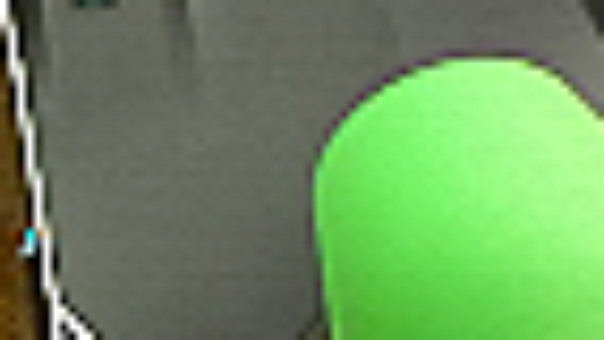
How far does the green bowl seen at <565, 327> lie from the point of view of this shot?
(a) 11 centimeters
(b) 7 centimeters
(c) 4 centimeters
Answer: a
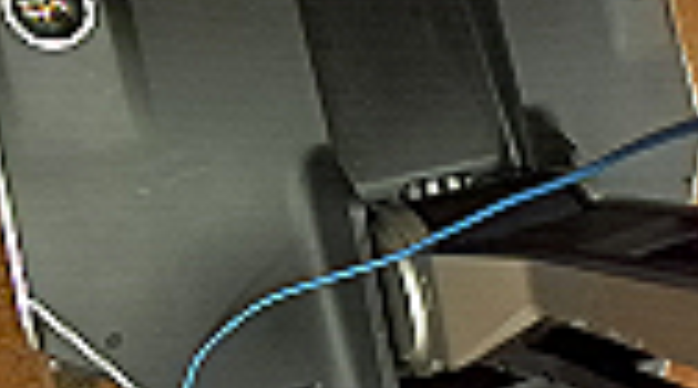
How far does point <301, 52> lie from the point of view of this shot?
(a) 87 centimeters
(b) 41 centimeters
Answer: b
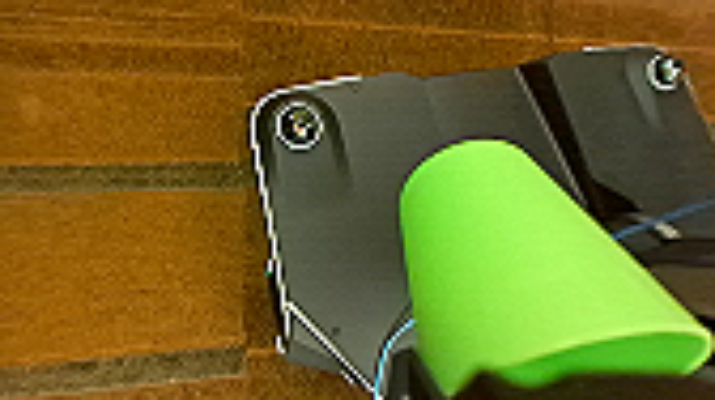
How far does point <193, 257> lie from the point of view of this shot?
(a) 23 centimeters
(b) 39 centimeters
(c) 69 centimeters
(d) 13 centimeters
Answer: c
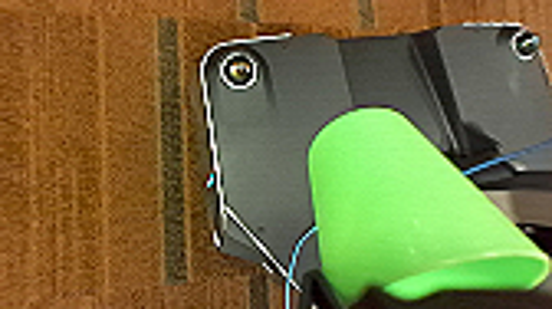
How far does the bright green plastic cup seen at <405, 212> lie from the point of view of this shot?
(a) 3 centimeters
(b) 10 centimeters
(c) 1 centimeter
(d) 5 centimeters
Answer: b
